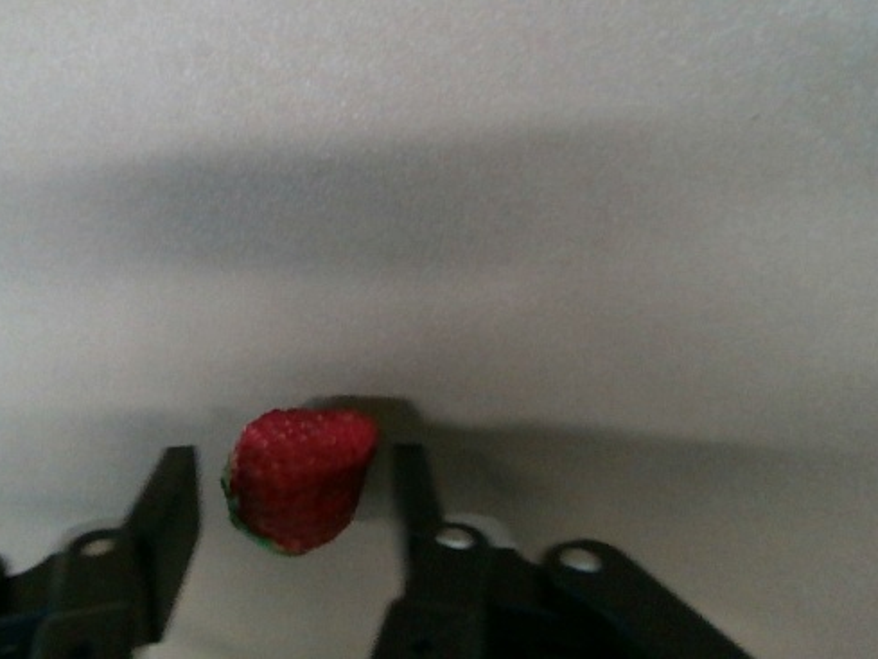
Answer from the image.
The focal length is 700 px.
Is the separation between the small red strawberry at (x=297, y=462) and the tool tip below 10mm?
No.

